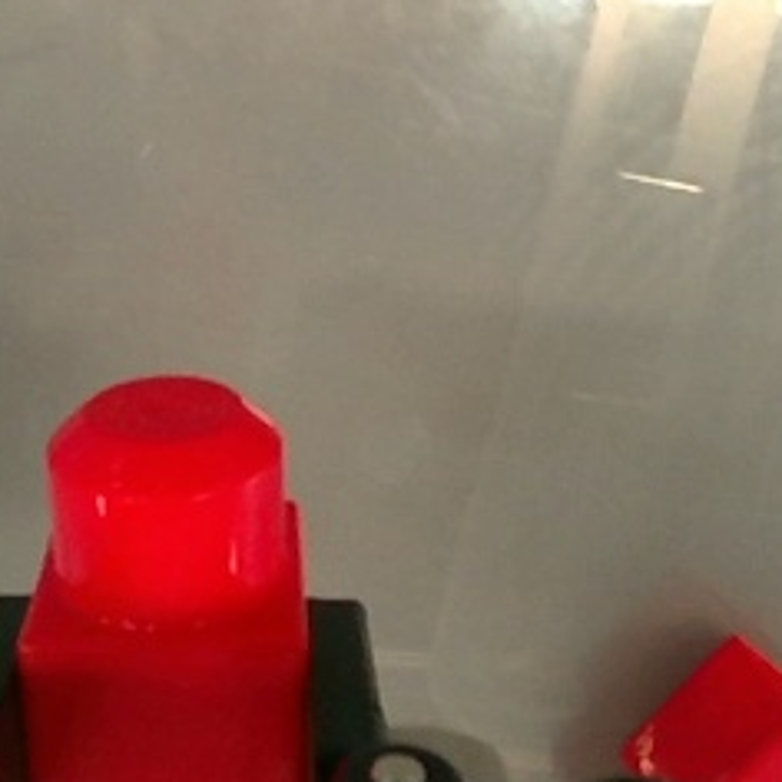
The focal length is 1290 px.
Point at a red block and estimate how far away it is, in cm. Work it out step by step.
Pixel: (167, 657)
Endpoints: (17, 652), (309, 646)
Apparent size = sqrt((309 - 17)^2 + (652 - 646)^2) = 292 px
Real size ≈ 3.1 cm
Distance from the camera = focal length * real size / apparent size = 1290 * 3.1 / 292 = 13.7 cm
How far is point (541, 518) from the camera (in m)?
0.27
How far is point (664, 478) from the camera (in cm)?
26.8
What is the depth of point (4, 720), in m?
0.14
